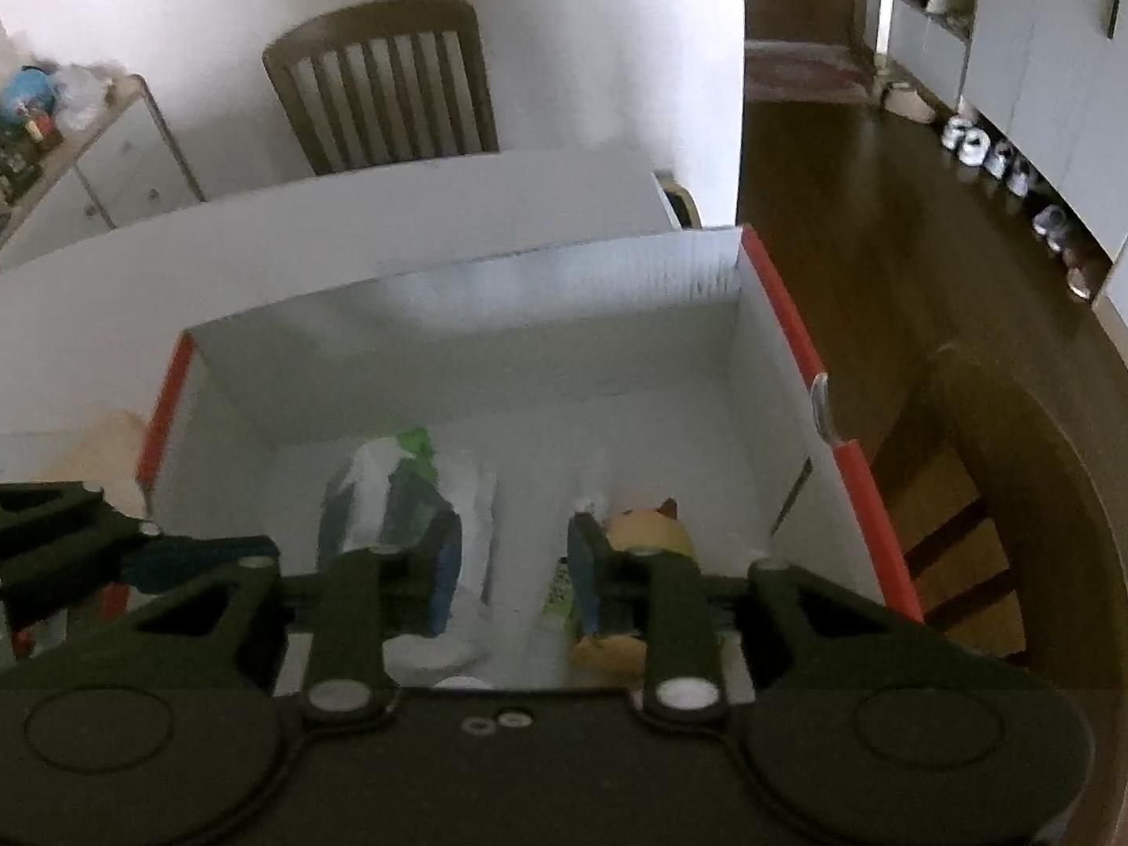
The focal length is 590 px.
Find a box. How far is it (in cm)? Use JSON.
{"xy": [667, 352], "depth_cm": 29.4}
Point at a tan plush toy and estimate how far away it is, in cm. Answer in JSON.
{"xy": [640, 527], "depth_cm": 22.9}
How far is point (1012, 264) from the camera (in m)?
1.256
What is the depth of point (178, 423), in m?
0.238
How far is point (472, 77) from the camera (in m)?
0.950
